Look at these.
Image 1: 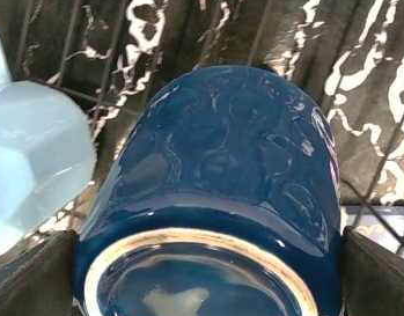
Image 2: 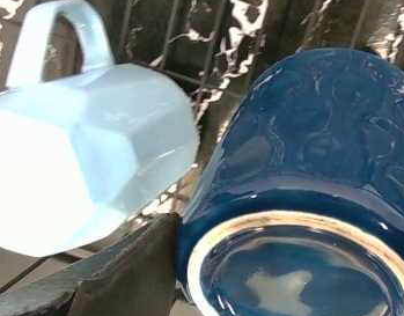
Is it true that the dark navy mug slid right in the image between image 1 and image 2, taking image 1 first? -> Yes
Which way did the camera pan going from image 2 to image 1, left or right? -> Right
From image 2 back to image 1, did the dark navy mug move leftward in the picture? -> Yes
